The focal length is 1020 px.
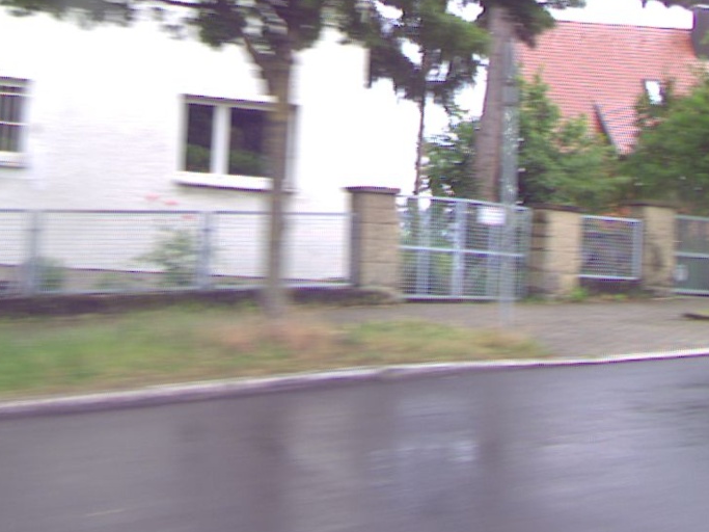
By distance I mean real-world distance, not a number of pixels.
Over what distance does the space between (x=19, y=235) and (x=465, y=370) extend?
755 centimetres

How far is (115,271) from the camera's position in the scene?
1448 centimetres

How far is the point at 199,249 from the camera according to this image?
42.5 feet

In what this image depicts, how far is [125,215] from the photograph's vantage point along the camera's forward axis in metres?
14.4

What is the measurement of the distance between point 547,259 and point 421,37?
5193 millimetres

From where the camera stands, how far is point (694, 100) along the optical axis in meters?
17.8

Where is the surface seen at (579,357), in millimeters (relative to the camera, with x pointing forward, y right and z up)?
(9940, 2033, -797)

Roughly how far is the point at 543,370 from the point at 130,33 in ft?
26.7

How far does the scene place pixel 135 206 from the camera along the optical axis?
1222 centimetres

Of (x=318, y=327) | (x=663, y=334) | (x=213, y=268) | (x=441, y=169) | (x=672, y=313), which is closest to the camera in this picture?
(x=318, y=327)

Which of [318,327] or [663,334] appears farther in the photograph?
[663,334]

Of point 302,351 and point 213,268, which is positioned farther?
point 213,268

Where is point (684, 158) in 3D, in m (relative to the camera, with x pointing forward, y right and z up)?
(18.70, 5.67, 1.83)

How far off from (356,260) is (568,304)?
115 inches

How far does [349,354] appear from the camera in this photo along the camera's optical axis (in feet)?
28.9

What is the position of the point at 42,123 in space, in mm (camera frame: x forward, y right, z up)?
(13935, -4425, 1930)

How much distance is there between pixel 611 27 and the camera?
37.9m

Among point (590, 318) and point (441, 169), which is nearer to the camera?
point (590, 318)

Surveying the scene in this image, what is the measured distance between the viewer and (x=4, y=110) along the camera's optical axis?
1622 centimetres

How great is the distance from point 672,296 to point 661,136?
415cm

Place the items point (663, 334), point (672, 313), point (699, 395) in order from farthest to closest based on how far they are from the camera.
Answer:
point (699, 395) → point (672, 313) → point (663, 334)

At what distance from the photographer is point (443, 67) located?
2473 centimetres

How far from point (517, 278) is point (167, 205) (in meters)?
5.97
